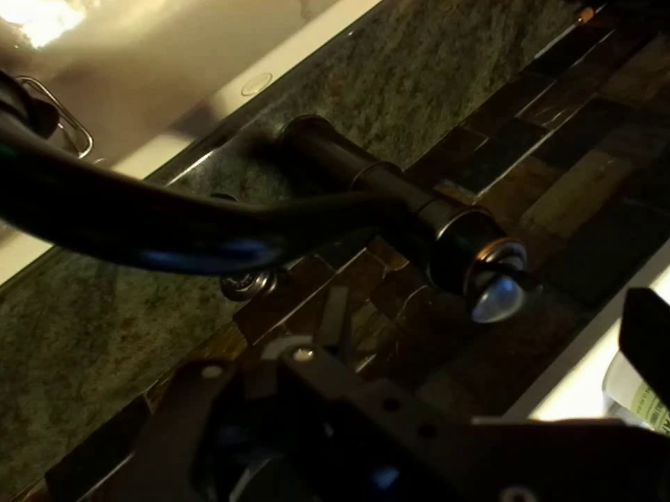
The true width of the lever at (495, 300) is 3.1 centimeters.
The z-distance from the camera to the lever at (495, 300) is 27.6 centimeters.
